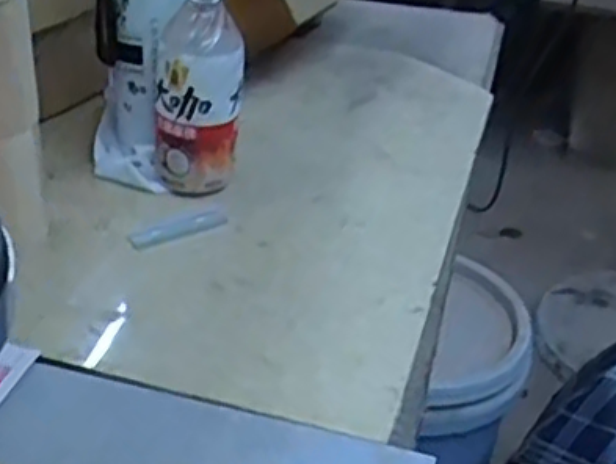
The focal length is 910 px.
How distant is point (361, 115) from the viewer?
0.929 metres

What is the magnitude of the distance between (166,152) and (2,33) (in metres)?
0.183

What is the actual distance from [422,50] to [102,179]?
0.439m

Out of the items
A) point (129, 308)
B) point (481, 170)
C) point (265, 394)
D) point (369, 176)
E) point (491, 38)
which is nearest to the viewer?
point (265, 394)

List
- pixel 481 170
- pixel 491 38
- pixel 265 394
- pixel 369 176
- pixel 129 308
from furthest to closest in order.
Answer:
pixel 481 170 > pixel 491 38 > pixel 369 176 > pixel 129 308 > pixel 265 394

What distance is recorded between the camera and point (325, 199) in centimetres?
76.8

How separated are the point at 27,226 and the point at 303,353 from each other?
233mm

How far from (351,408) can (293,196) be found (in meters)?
0.252

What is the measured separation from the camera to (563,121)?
208.6 centimetres

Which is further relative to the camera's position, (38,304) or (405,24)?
(405,24)

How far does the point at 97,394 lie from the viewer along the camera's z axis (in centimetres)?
56.5

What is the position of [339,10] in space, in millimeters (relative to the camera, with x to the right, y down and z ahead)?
(39, -276, 1131)

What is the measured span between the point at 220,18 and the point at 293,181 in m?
0.164

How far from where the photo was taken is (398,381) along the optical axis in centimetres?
58.3

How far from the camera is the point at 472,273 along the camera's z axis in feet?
3.994

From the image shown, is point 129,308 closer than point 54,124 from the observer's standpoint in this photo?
Yes

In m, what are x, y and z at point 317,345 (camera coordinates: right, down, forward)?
(0.006, 0.076, 0.612)

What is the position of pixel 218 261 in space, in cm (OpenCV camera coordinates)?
(-6.7, 2.2, 68.2)

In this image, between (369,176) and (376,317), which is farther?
(369,176)

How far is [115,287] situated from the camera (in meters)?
0.650

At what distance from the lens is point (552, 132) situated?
7.028 feet

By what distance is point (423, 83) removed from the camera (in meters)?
0.970

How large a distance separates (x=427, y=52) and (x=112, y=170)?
0.428 metres
